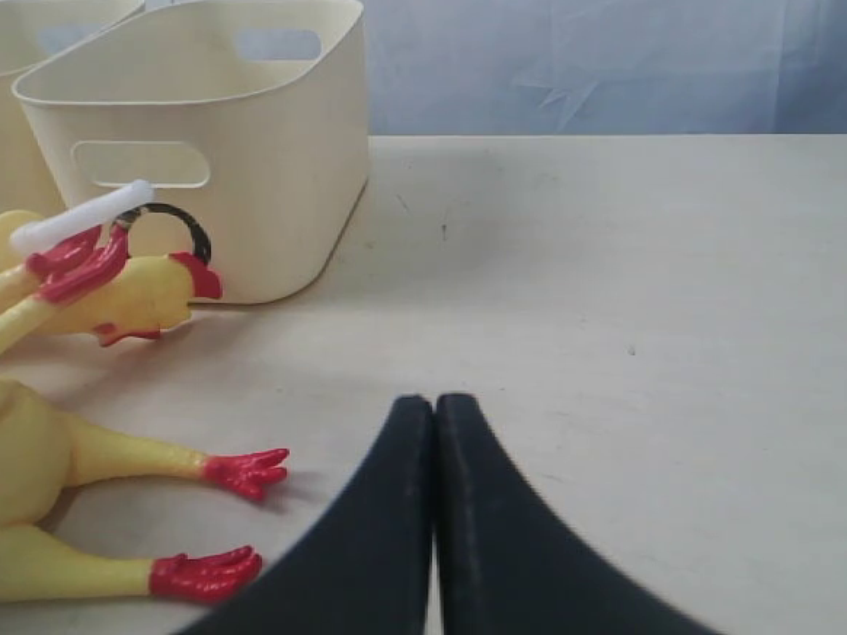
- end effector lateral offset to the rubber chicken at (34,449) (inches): left: 6.6
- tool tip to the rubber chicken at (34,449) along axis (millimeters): 161
